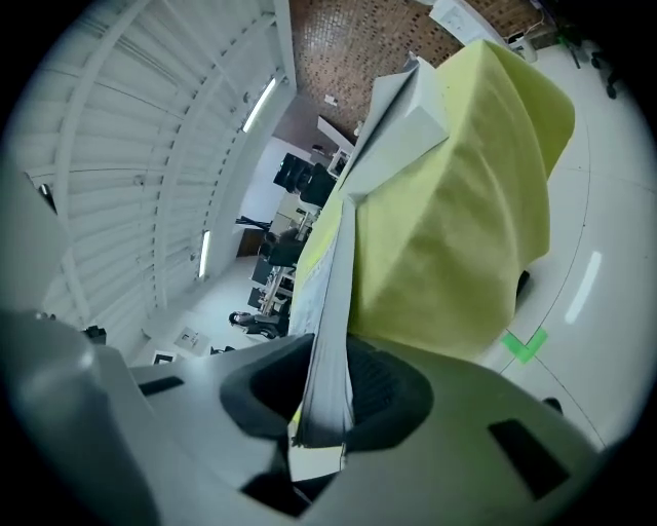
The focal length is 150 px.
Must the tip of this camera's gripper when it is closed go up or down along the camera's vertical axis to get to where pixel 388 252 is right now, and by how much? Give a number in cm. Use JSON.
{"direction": "up", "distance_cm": 5.9}

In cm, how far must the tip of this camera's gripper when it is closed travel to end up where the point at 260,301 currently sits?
345.6

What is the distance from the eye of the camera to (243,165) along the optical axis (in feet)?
10.260

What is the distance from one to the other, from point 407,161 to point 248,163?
4314 millimetres

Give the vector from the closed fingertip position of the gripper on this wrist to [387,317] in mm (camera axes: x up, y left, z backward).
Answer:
(4, -57, -17)

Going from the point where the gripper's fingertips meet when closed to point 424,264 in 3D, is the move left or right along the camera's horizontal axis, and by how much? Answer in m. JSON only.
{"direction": "right", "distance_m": 0.082}

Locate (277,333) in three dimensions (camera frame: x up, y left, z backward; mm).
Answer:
(-1231, 853, -2411)

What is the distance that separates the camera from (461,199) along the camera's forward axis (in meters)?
0.096

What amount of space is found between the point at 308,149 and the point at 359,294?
6244 mm

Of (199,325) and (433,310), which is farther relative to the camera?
(199,325)

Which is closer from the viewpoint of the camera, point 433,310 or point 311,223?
point 433,310

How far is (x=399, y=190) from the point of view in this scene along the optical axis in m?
0.133

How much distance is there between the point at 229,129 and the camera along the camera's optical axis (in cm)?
217.2

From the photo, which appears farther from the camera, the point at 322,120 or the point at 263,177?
the point at 263,177

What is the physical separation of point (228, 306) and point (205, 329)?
0.827 metres

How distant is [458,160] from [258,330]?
294.1 centimetres

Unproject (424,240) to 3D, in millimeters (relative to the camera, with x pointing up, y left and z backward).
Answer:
(14, -71, -104)

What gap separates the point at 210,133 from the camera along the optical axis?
1.797 m

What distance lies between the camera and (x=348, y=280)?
0.137 metres

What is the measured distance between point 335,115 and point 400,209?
4.868m

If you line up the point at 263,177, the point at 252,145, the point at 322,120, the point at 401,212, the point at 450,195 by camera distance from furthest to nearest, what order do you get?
the point at 263,177 → the point at 322,120 → the point at 252,145 → the point at 401,212 → the point at 450,195

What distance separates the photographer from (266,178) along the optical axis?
4.655m

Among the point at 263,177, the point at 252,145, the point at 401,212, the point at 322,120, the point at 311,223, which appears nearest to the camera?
the point at 401,212

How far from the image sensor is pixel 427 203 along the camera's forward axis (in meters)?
0.097

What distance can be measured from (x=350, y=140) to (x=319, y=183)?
3490 millimetres

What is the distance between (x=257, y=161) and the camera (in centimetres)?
337.4

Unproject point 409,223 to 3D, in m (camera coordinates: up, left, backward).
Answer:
(0.028, -0.061, -0.109)
